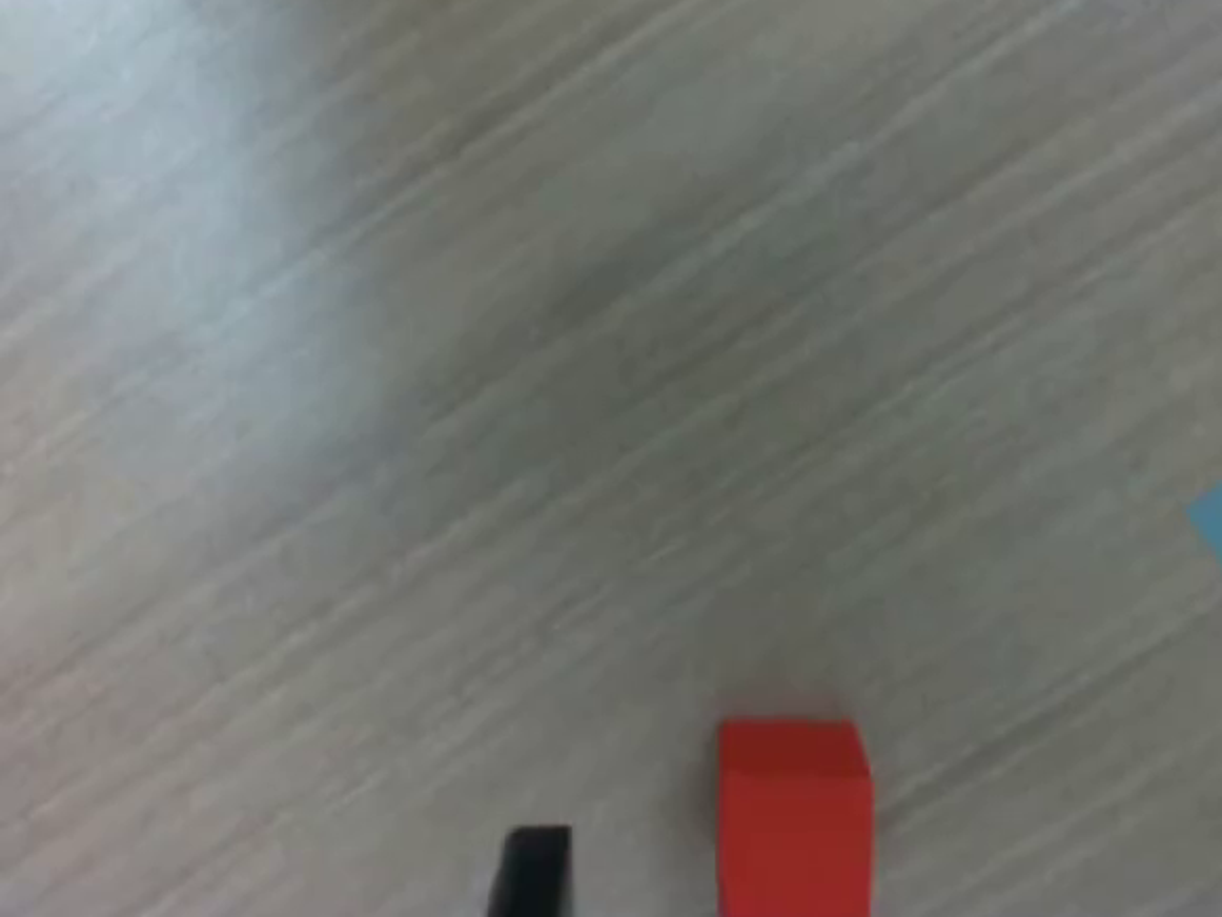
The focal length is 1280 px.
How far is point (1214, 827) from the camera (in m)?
0.238
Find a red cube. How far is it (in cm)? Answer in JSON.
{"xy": [796, 785], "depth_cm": 21.2}
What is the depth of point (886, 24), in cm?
22.3
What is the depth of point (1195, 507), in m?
0.231
